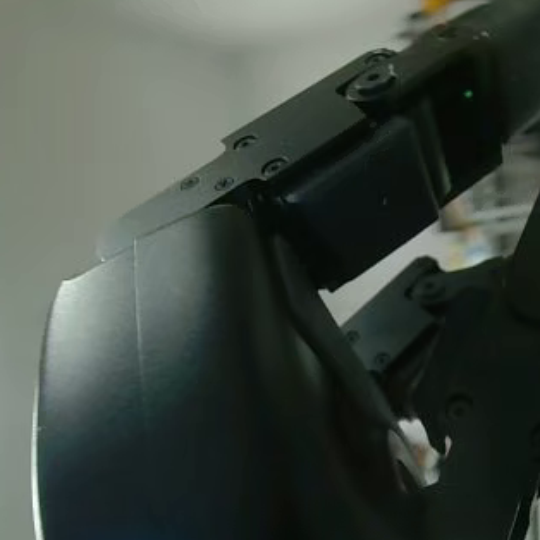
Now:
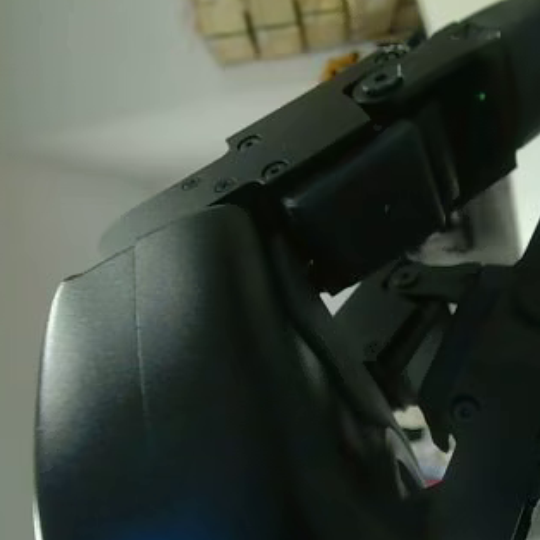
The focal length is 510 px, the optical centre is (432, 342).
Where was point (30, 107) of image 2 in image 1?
out of view
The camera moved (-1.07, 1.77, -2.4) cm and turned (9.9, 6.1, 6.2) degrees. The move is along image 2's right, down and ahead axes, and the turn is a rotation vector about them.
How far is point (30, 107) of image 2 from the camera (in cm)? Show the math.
Same point in image 1: out of view, so can't triangulate
Depth ≈ 244.2 cm
